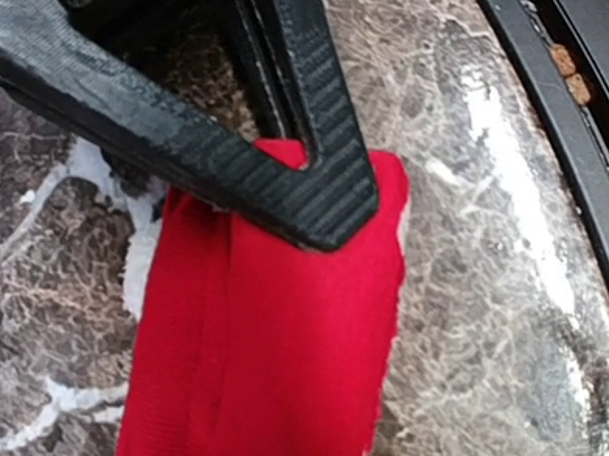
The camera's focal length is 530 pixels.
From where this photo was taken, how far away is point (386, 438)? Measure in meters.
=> Roughly 0.107 m.
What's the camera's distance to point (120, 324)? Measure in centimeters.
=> The depth is 12.6 cm.
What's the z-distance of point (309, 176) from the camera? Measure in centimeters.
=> Maybe 9.1 cm.
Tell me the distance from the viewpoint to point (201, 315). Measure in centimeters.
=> That's 10.8 cm.
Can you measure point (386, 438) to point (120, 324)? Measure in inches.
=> My estimate is 2.7 in.
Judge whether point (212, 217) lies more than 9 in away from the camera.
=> No
